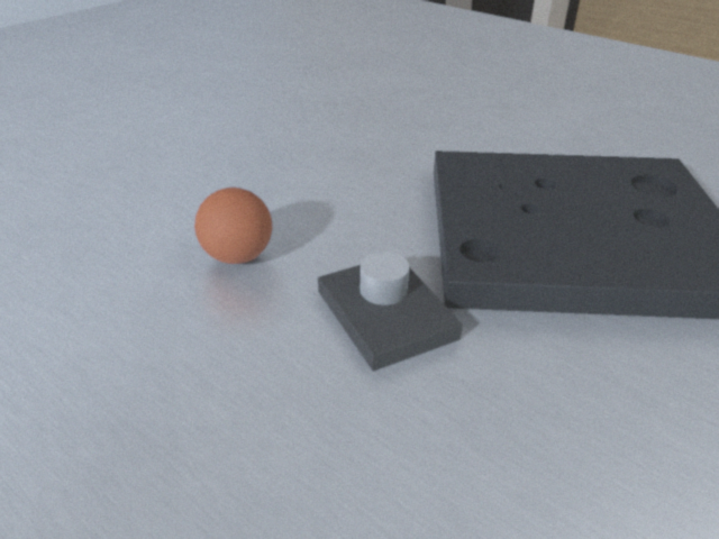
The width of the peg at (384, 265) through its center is 1in.
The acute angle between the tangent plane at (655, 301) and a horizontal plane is 90 degrees.
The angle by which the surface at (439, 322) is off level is 0 degrees.
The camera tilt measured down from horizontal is 38 degrees.
